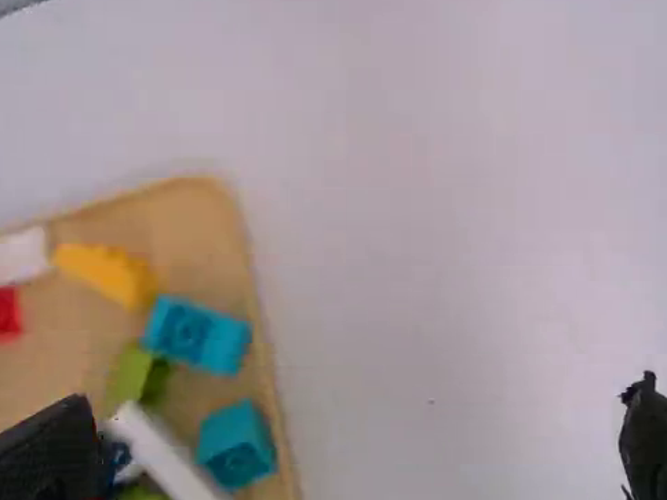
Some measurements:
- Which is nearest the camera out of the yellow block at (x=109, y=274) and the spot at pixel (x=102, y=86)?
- the yellow block at (x=109, y=274)
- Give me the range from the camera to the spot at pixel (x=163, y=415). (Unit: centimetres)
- around 32.9 centimetres
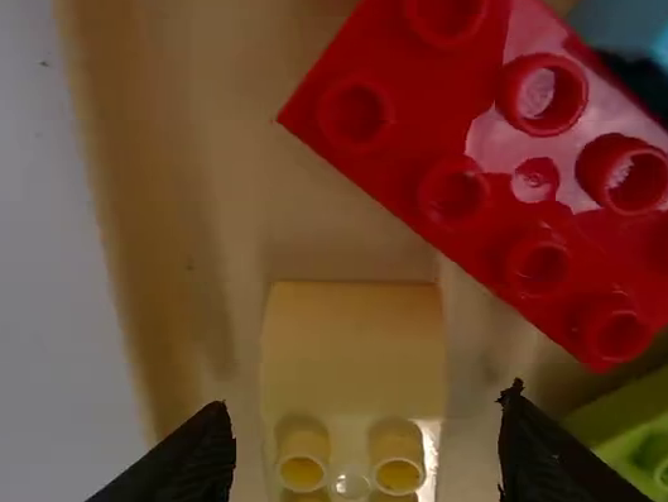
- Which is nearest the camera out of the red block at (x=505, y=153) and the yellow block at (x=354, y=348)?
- the red block
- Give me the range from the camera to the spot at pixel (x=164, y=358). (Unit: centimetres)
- around 11.1 centimetres
